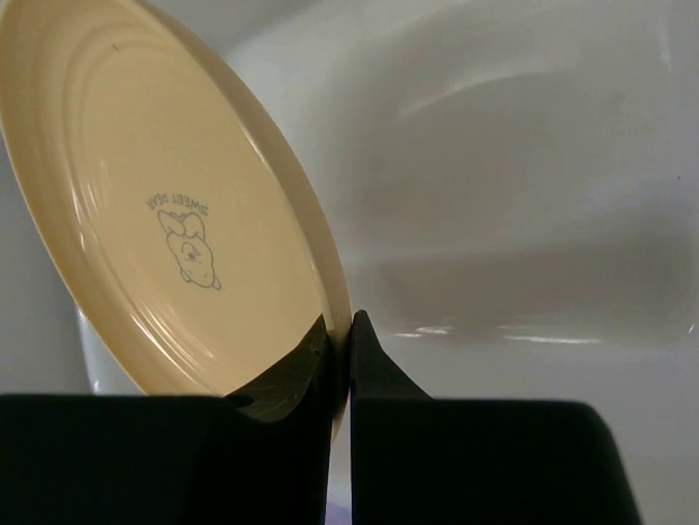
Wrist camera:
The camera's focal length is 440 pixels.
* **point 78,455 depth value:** 3.2 cm
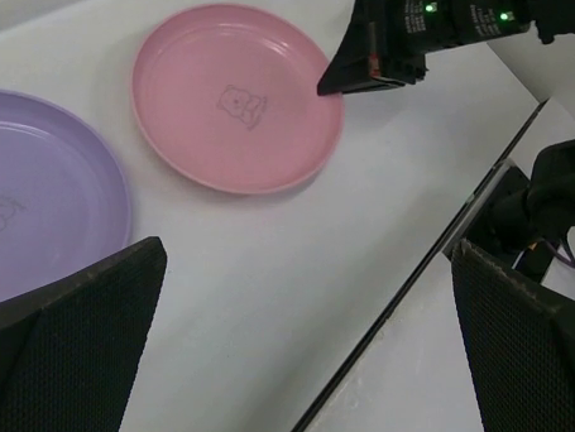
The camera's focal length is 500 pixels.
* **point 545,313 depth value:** 8.7 cm
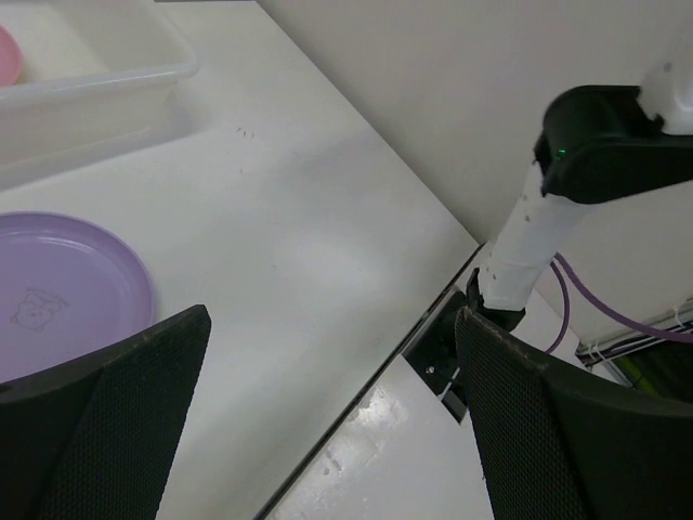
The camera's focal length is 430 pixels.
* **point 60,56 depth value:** 55.9 cm
